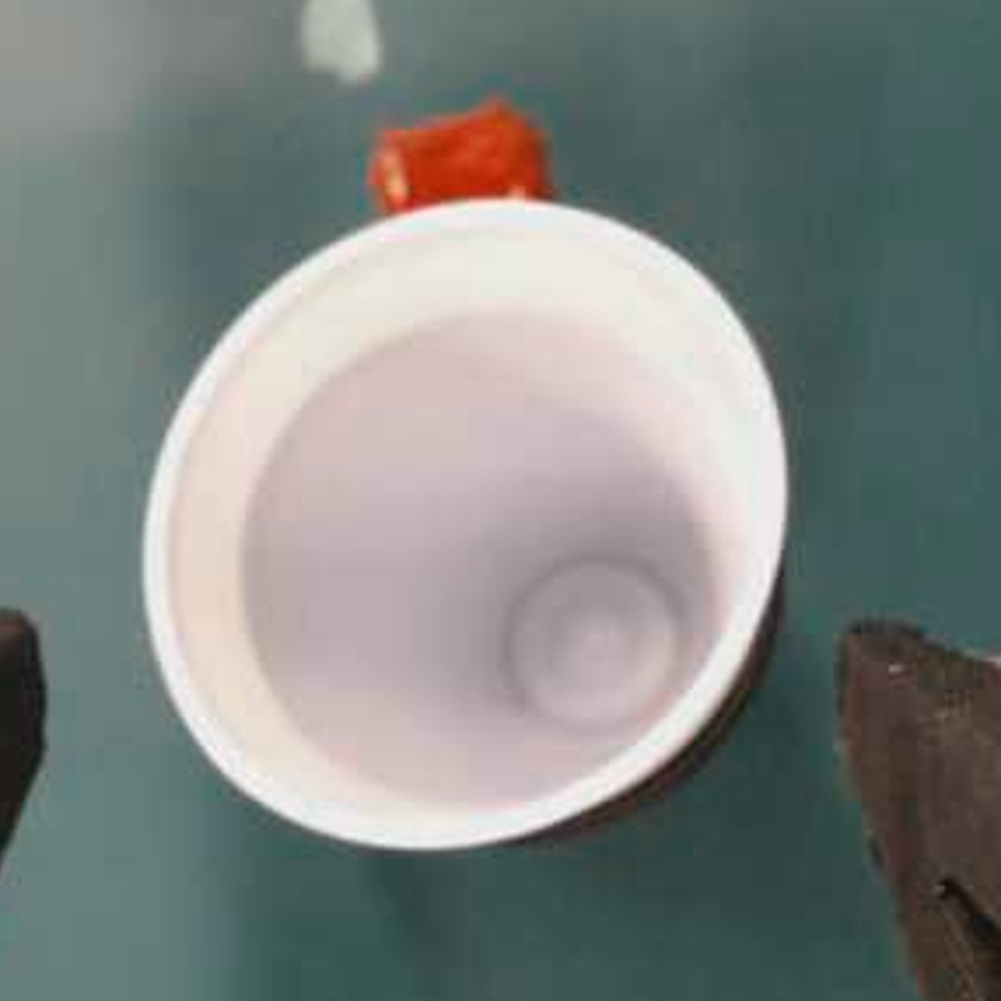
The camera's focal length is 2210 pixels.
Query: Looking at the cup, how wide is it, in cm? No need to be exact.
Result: About 7 cm.
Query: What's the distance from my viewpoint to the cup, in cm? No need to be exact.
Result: About 31 cm.
